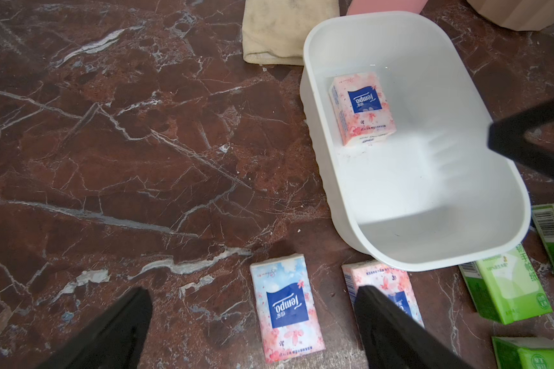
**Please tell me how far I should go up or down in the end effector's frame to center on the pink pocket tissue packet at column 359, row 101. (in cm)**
Up: 4.9 centimeters

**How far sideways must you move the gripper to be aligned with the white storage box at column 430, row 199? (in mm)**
Right: 205 millimeters

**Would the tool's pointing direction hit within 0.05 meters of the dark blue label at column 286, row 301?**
No

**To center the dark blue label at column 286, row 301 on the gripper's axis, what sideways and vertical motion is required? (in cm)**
Right: 3.1 centimeters, then down: 9.0 centimeters

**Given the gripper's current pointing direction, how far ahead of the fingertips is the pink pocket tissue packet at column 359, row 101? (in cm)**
19.0 centimeters

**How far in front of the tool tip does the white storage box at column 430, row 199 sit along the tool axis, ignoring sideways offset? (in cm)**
14.7 centimeters

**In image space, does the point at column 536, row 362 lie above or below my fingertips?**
Below

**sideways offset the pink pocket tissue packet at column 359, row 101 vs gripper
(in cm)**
Right: 12.2 centimeters

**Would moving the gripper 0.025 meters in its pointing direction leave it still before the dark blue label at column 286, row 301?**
Yes

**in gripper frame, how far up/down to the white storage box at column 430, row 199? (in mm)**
Down: 46 millimeters

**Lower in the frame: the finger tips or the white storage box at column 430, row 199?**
The finger tips

